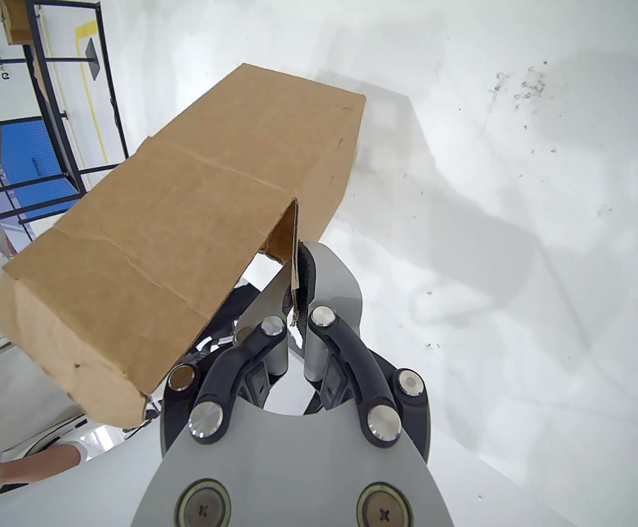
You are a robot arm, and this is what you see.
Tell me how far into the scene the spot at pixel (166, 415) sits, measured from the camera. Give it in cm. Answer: ~6.5 centimetres
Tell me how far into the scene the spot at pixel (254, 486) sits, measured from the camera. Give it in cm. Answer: ~4.9 centimetres
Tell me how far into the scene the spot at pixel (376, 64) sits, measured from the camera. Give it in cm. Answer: ~15.1 centimetres
